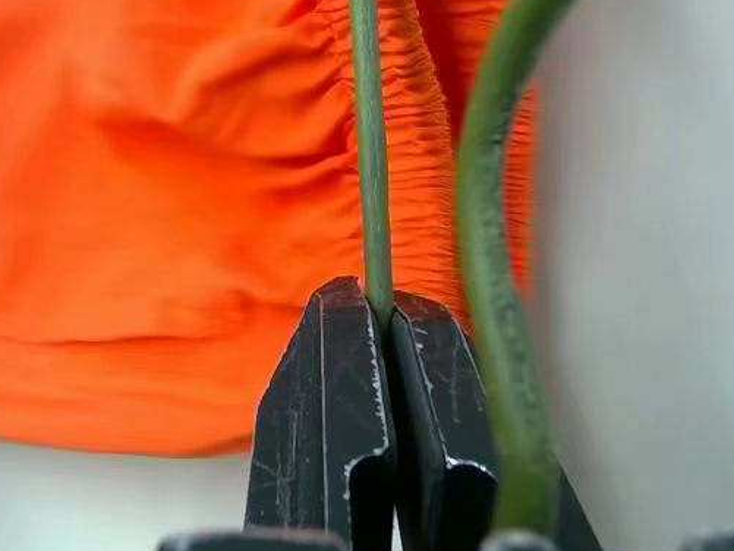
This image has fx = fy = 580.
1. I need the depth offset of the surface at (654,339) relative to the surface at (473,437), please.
0.107 m
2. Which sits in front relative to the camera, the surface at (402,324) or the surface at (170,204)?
the surface at (402,324)
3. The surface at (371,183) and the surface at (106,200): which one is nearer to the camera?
the surface at (371,183)
